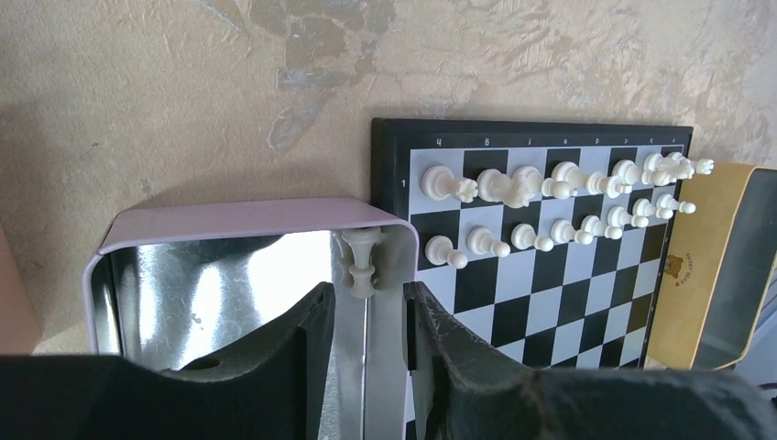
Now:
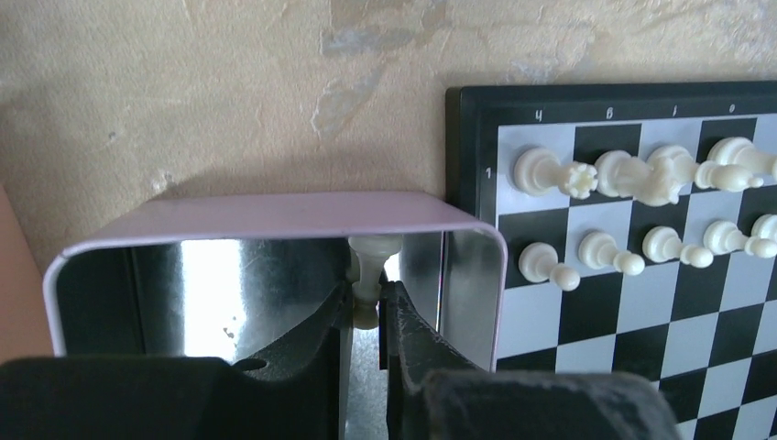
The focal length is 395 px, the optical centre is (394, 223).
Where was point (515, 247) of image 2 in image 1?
[422, 238]
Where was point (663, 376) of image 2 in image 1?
[527, 334]
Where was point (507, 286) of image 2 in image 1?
[418, 268]
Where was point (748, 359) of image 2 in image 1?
[582, 319]
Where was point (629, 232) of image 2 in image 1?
[501, 227]
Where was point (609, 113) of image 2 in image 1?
[487, 142]
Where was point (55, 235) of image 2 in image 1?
[34, 231]
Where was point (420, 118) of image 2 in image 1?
[351, 140]
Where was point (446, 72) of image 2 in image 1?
[372, 106]
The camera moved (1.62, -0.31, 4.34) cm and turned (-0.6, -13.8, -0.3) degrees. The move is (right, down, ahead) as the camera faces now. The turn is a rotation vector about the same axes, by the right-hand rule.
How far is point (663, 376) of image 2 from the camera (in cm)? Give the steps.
Match in image 1: (527, 334)
Lens distortion: small
Without the rotation = (527, 334) rotated by (0.6, 13.8, 0.3) degrees = (643, 344)
Shift in y = 344 − 376 = -32 px
Pixels from centre = 344 − 223 = 121 px
Depth = (focal length × move down − pixels from centre × move ahead) ÷ shift = (395 × (-0.31) − 121 × 4.34) ÷ (-32) = (-122.45 − 525.14) ÷ (-32) = -647.59 ÷ (-32) = 20.2 cm
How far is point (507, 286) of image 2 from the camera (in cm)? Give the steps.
Match in image 1: (418, 268)
Lens distortion: small
Without the rotation = (418, 268) rotated by (0.6, 13.8, 0.3) degrees = (517, 266)
Shift in y = 266 − 286 = -20 px
Pixels from centre = 266 − 223 = 43 px
Depth = (focal length × move down − pixels from centre × move ahead) ÷ shift = (395 × (-0.31) − 43 × 4.34) ÷ (-20) = (-122.45 − 186.62) ÷ (-20) = -309.07 ÷ (-20) = 15.5 cm
